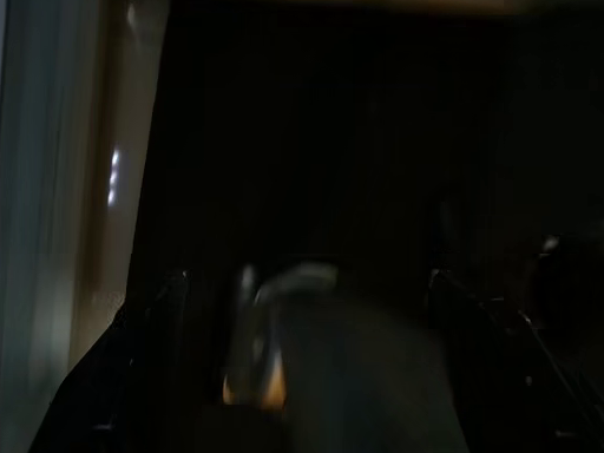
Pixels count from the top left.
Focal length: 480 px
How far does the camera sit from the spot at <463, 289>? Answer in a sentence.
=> The spot at <463, 289> sits 9.6 cm from the camera.
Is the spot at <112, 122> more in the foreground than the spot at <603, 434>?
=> no
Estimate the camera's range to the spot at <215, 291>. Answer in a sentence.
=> The depth of the spot at <215, 291> is 61.3 cm.
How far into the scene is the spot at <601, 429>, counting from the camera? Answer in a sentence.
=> The depth at the spot at <601, 429> is 6.7 cm.
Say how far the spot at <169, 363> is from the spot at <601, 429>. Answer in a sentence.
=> The straight-line distance between the spot at <169, 363> and the spot at <601, 429> is 6.8 cm.
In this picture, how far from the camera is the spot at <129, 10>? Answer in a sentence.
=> In camera coordinates, the spot at <129, 10> has a depth of 58.7 cm.
